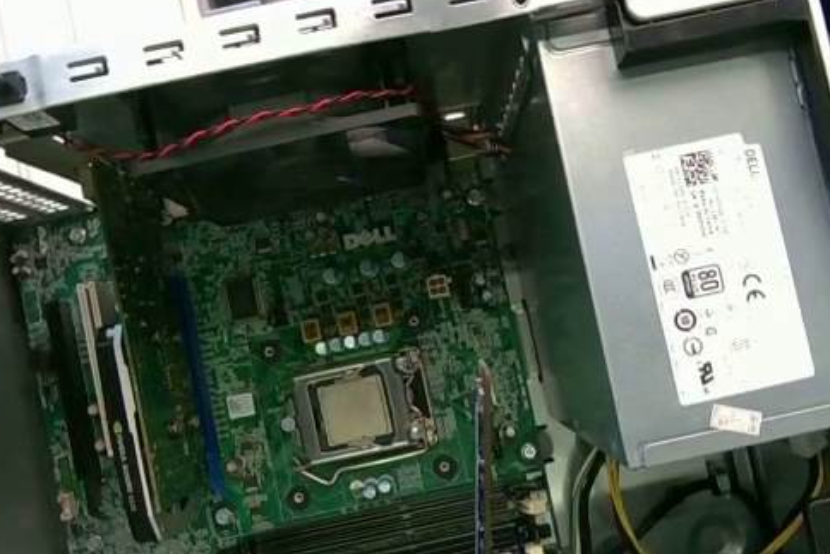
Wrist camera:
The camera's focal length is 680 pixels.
Splitting the photo down the middle, which half would be wrong to throw away if the white paper label at column 705, row 206 is needed, right or left? right
After flipping this image so left swaps with right, is the white paper label at column 705, row 206 on the left or right? left
